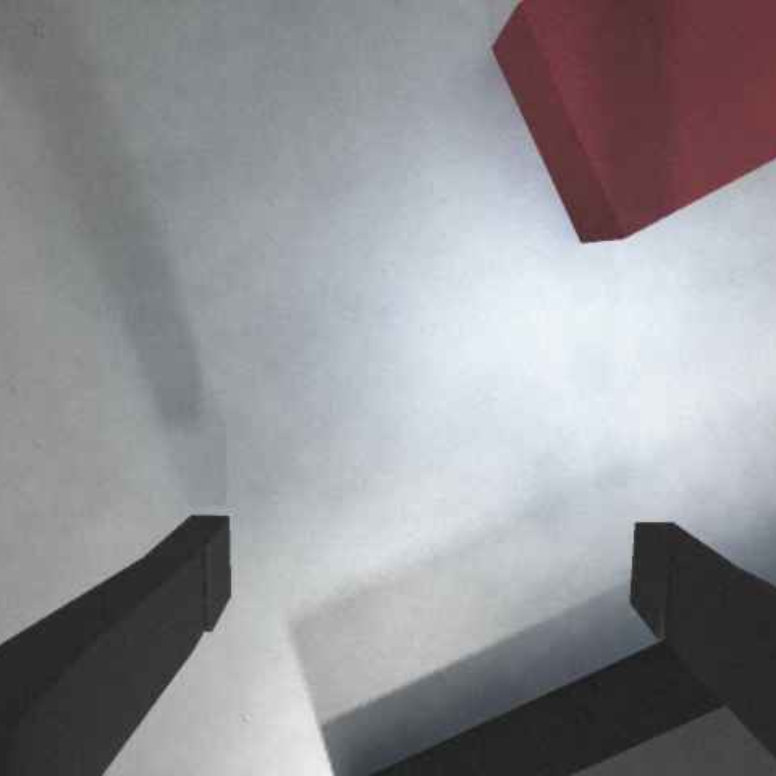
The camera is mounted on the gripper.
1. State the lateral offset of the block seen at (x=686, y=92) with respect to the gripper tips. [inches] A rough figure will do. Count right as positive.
2
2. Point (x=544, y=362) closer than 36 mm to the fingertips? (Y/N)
N
